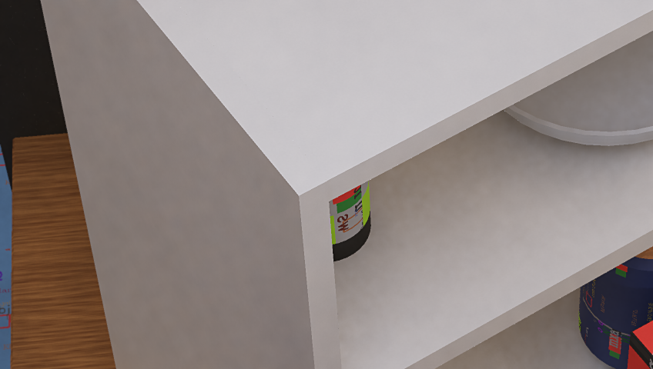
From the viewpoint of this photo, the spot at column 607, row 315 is 1.38m away.
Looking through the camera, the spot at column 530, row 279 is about 1.24m away.
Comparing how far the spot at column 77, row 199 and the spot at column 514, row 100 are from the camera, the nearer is the spot at column 514, row 100.
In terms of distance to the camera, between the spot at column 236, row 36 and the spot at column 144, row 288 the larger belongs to the spot at column 144, row 288.
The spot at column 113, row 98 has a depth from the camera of 1.26m.
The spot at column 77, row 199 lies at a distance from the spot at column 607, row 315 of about 0.52m.
